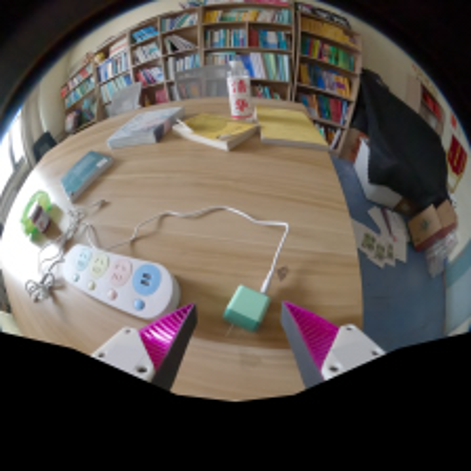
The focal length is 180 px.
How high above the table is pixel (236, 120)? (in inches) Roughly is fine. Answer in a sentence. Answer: It's 1 inch up.
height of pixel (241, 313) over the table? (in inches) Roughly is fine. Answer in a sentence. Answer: Its height is 1 inch.
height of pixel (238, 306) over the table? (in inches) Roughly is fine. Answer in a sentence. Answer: It's 1 inch up.
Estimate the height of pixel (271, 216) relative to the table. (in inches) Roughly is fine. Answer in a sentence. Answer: It's 0 inches up.
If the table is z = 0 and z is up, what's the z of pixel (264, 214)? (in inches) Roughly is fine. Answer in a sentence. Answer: It's 0 inches up.
